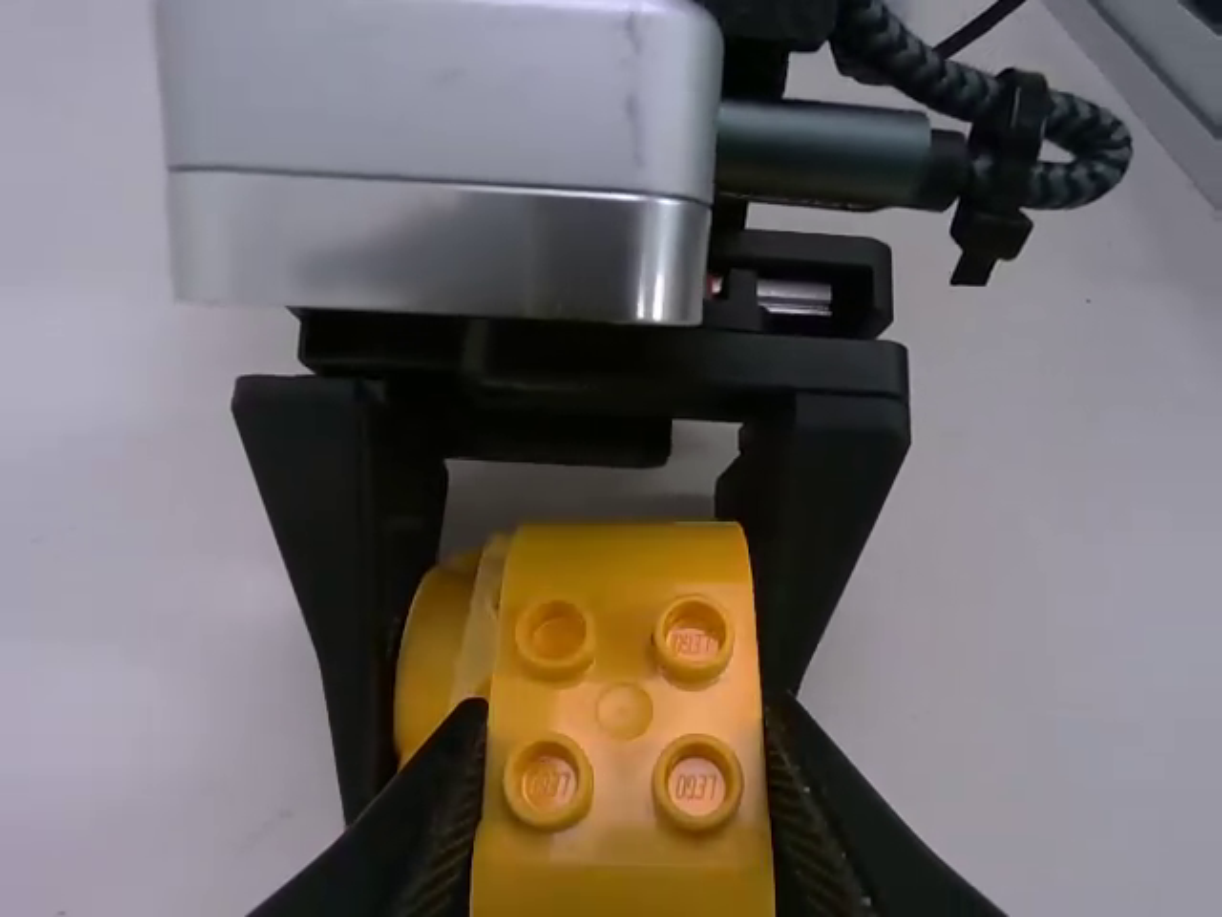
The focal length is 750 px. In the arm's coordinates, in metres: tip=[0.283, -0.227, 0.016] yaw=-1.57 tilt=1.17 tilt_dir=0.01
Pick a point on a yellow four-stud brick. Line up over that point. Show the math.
Yellow four-stud brick: pixel (625, 709)
Where the gripper would land: (631, 736)
Offset right in the image ≈ -0.001 m
Offset up in the image ≈ 0.000 m
Image right, in the arm's axes = (cos(yaw), sin(yaw)) = (cos(-1.57), sin(-1.57)) = (0.001, -1.000)
Image up, in the arm's axes = (-sin(yaw), cos(yaw)) = (1.000, 0.001)
Move = offset right × image right + offset up × image up = -0.001 × (0.001, -1.000) + 0.000 × (1.000, 0.001) = (0.000, 0.001) m
Goal = tip + move = (0.283, -0.227) + (0.000, 0.001) = (0.283, -0.226) m
Distance to move = √(0.000² + 0.001²) = 0.001 m
Lined up before moving (within 0.02 m)? 0.001 < 0.02, so yes
